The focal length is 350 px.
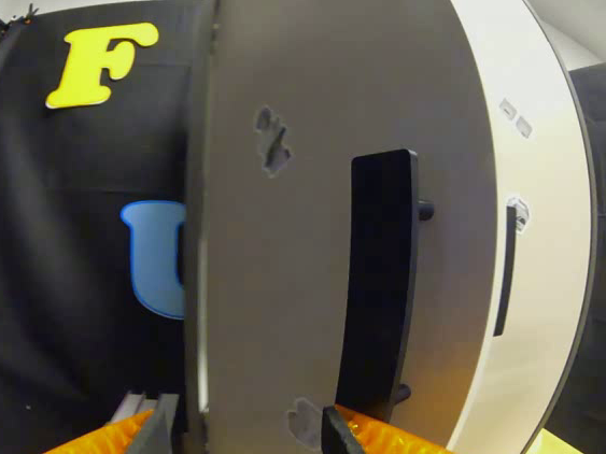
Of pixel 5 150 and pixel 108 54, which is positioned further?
pixel 108 54

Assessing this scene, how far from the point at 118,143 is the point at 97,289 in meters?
0.41

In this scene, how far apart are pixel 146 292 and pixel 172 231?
6.94 inches

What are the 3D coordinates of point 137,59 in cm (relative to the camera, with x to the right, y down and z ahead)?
(-41.2, -52.1, 74.0)

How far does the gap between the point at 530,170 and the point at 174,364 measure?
2.783ft

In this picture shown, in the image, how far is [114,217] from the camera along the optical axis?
0.72m

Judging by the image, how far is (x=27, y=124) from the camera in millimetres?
629

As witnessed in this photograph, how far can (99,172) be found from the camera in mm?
707

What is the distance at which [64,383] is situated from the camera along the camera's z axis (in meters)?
0.65

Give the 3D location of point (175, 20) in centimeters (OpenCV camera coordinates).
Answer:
(-32.9, -69.5, 78.4)

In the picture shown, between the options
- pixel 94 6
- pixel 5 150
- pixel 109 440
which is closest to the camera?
pixel 109 440

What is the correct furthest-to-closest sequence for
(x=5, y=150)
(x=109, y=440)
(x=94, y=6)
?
1. (x=94, y=6)
2. (x=5, y=150)
3. (x=109, y=440)

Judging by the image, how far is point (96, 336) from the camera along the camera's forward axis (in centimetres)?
69.0

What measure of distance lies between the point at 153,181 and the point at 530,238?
75.2 centimetres

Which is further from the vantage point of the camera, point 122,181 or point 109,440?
point 122,181

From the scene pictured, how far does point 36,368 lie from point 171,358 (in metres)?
0.39

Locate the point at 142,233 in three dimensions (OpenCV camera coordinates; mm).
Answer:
(-372, 15, 739)

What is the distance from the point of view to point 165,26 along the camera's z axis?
77.3 cm

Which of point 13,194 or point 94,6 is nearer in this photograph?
point 13,194

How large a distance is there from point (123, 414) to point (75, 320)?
1.233 feet

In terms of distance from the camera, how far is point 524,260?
0.33 meters

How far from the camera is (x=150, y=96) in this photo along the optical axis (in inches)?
29.52

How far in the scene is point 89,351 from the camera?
2.235 ft
